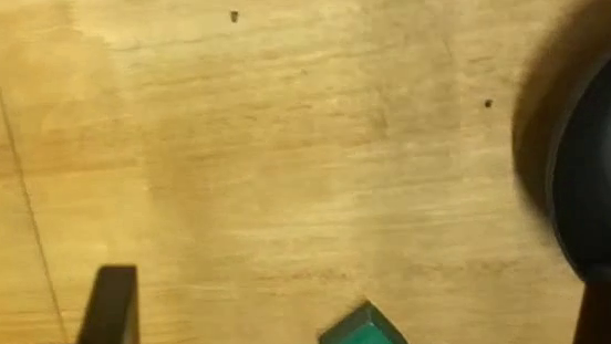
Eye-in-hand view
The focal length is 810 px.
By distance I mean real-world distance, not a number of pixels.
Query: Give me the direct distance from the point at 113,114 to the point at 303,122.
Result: 12.5 cm
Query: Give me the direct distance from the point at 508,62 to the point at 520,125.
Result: 3.9 cm
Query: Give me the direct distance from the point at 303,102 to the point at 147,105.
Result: 10.1 cm
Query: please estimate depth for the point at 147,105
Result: 52.5 cm
